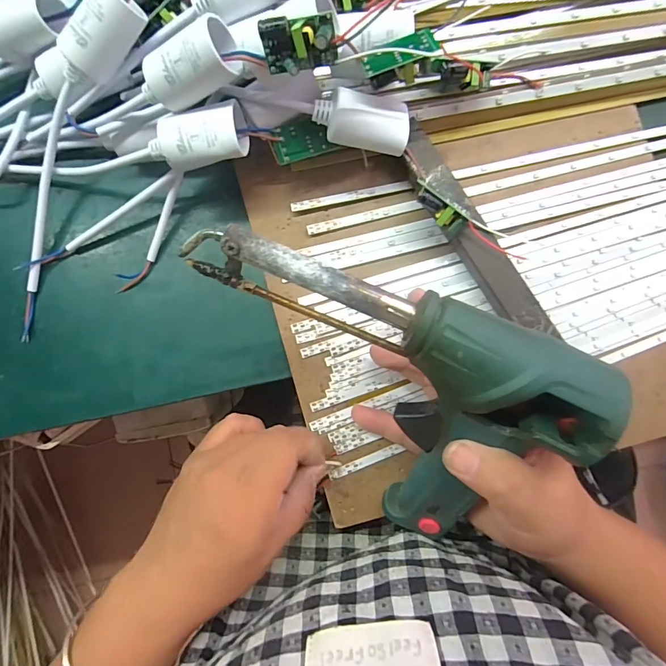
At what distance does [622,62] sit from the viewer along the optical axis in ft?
0.825

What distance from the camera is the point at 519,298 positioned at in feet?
0.796

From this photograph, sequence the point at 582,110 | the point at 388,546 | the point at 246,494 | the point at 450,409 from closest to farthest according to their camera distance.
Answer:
1. the point at 450,409
2. the point at 246,494
3. the point at 388,546
4. the point at 582,110

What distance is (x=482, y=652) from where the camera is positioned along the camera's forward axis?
0.551 ft

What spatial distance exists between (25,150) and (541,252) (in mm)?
341

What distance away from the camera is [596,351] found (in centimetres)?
25.8

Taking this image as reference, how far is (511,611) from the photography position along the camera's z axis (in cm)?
17.8

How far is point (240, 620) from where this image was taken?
0.244 m

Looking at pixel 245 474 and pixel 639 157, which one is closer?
pixel 245 474

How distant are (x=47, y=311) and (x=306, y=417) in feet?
0.605

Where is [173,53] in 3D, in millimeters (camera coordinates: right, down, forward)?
(-76, -133, 192)

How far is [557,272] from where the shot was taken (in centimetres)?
25.9

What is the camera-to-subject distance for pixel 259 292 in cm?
17.8

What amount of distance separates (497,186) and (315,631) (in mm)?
274

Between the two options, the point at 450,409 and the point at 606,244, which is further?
the point at 606,244

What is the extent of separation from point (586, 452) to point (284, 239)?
19.9cm

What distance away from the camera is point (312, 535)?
0.938 ft

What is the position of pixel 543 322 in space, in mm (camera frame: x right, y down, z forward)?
(126, -6, 241)

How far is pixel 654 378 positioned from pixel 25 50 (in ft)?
1.414

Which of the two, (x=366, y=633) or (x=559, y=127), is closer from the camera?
(x=366, y=633)

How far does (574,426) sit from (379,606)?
0.406 feet

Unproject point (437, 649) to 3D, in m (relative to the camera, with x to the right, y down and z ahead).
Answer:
(0.046, 0.138, 0.176)

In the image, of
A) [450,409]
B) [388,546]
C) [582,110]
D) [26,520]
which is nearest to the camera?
[450,409]
